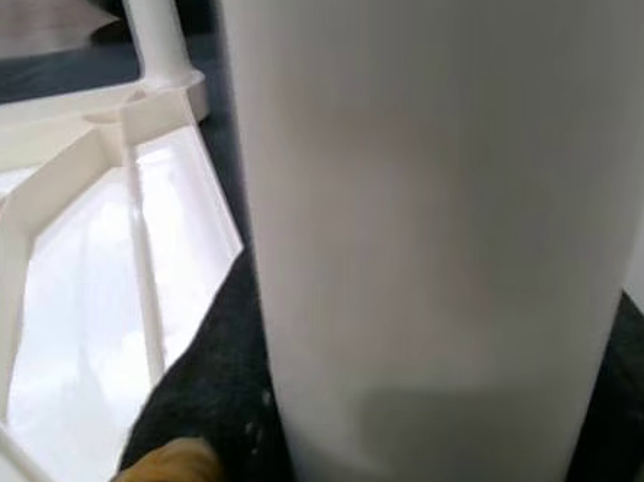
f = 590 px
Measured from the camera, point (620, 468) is 5.9 centimetres away.
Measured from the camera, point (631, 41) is 5.2 centimetres away.
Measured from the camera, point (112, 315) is 27.1 centimetres away.
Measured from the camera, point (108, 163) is 39.1 centimetres away.
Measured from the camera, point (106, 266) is 30.3 centimetres away.
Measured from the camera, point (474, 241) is 5.6 centimetres away.
